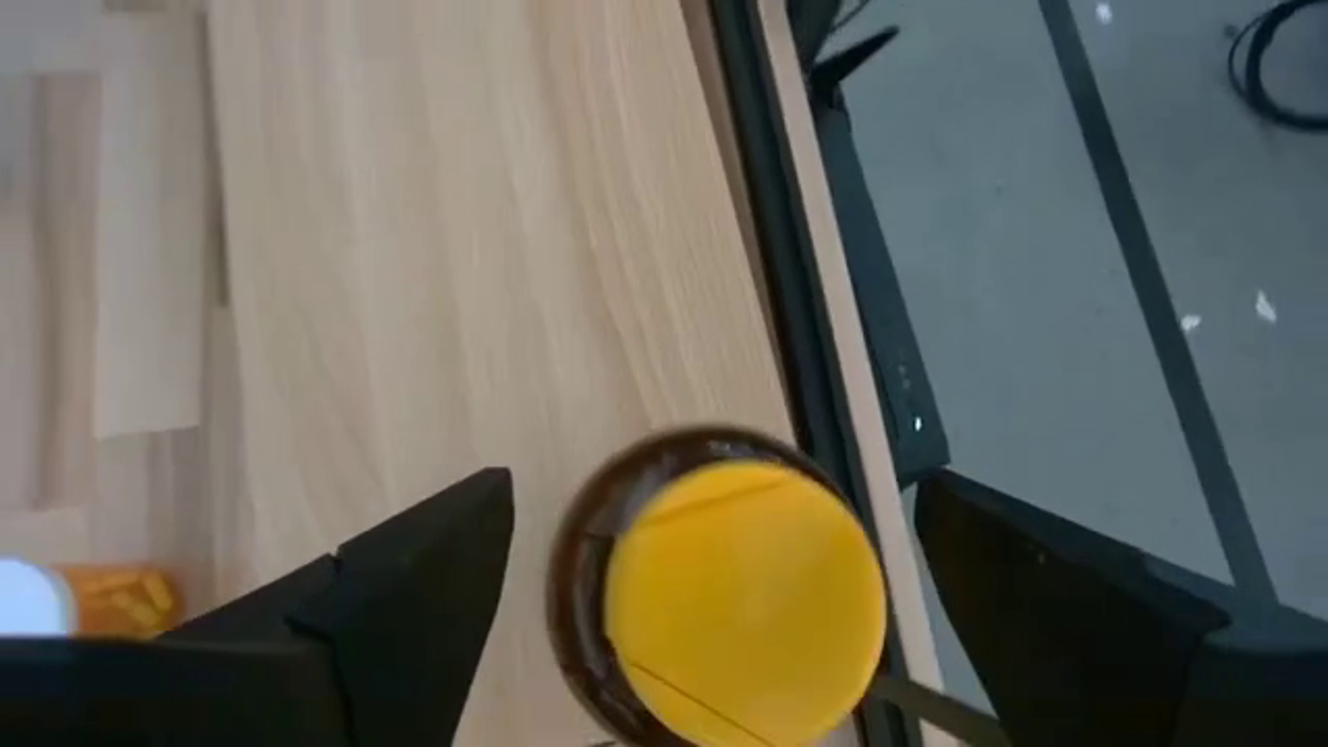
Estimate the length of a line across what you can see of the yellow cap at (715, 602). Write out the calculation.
Actual span ~ 4.8 cm
Opposite edges: (604, 602), (884, 602)
Span in the image = 884 - 604 = 280 px
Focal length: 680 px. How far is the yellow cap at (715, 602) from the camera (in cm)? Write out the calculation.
Depth = focal length * actual span / span in the image = 680 * 4.8 / 280 = 11.7 cm
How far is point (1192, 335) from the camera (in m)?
1.279
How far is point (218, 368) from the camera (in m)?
0.288
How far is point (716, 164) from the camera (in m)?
0.286
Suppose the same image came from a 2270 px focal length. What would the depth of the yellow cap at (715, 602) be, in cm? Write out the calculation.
Depth = focal length * actual span / span in the image = 2270 * 4.8 / 280 = 38.9 cm
